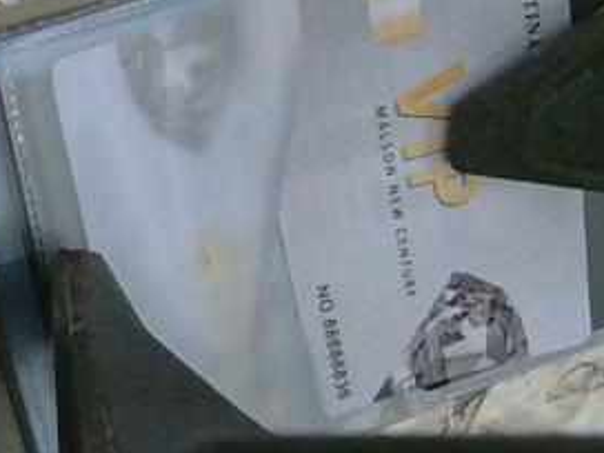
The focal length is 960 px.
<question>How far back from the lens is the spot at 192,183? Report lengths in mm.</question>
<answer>158 mm</answer>
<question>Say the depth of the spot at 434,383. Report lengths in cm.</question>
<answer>19.5 cm</answer>
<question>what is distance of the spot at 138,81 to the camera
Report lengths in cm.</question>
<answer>14.8 cm</answer>
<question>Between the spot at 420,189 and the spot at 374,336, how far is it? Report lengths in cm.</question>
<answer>2.8 cm</answer>
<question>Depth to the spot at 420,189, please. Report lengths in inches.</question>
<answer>7.1 in</answer>
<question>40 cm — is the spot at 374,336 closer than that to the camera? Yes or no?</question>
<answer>yes</answer>
